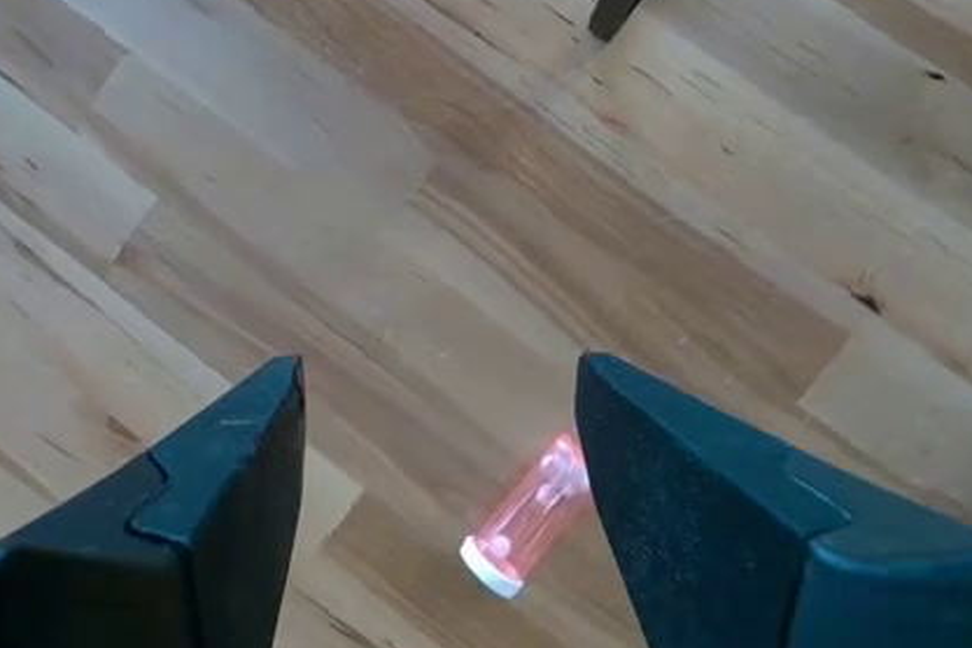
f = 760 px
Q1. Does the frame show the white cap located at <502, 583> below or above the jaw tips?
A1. below

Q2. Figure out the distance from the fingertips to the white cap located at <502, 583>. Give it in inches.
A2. 8.5

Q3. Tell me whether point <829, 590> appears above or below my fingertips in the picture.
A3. below

